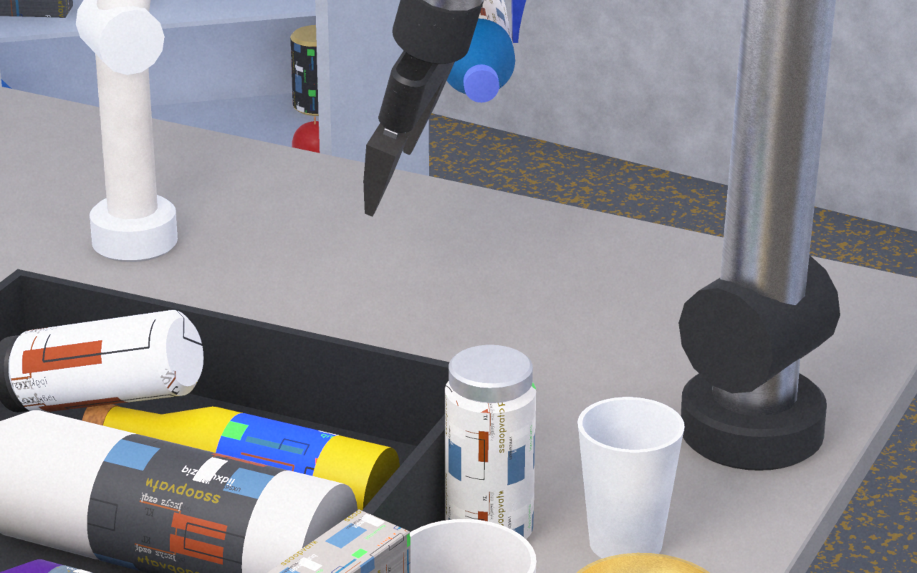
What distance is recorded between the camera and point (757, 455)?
165.3 cm

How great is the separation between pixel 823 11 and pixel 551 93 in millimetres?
2734

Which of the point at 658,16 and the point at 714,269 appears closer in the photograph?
the point at 714,269

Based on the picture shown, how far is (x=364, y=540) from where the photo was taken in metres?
1.268

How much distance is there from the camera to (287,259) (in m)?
1.961

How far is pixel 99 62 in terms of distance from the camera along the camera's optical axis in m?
1.893

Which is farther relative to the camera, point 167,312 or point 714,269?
point 714,269

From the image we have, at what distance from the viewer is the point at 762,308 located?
5.277 ft

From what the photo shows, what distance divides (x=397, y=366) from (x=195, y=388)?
18.0 centimetres

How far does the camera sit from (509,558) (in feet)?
4.614

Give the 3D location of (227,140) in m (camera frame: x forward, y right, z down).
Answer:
(2.181, -0.220, -0.139)

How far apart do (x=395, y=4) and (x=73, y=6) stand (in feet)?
1.425

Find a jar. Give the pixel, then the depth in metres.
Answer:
[491,437], 1.521 metres

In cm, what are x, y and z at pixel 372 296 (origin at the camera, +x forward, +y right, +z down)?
(190.1, -7.1, 0.9)

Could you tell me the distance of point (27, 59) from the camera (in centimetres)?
315.1

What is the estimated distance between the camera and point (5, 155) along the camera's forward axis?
2.150 meters

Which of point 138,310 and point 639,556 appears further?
point 138,310

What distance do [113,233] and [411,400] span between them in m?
0.395
